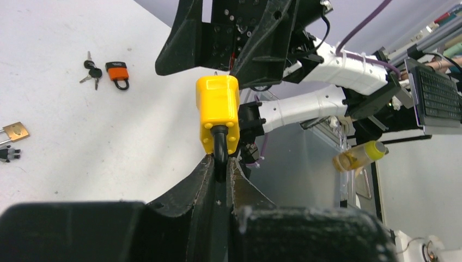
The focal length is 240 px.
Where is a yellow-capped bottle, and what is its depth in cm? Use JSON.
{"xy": [360, 155], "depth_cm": 82.7}
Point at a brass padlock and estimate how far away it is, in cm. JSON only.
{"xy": [13, 131], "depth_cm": 41.4}
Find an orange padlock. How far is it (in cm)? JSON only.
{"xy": [117, 72], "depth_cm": 56.1}
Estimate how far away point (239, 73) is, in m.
0.19
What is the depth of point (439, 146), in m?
2.10
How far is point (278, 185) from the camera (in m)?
0.71
